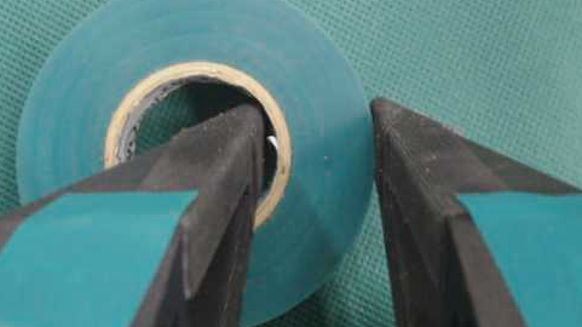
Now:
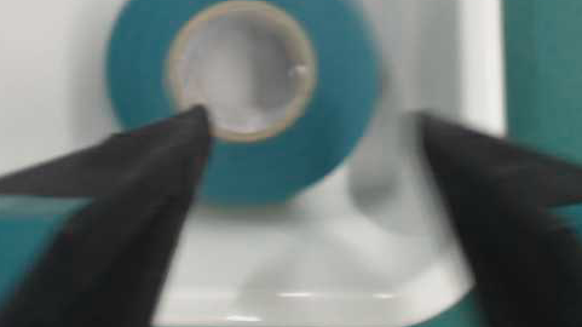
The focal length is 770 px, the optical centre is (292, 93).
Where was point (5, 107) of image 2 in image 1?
out of view
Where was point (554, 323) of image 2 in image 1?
on the gripper
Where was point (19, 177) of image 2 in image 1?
on the gripper
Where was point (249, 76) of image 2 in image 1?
out of view
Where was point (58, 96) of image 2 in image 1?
out of view
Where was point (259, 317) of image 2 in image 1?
out of view
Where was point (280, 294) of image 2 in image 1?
out of view
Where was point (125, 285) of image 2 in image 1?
on the gripper
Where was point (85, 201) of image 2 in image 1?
on the gripper
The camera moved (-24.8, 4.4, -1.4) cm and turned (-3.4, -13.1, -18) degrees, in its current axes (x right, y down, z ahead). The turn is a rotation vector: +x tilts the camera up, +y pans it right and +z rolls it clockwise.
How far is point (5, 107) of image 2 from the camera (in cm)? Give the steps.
Match in image 1: out of view, so can't triangulate
Depth by eye ~ 23.3 cm
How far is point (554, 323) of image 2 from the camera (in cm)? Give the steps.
Match in image 1: it moves with the camera, so can't triangulate
Depth by eye ~ 10.2 cm
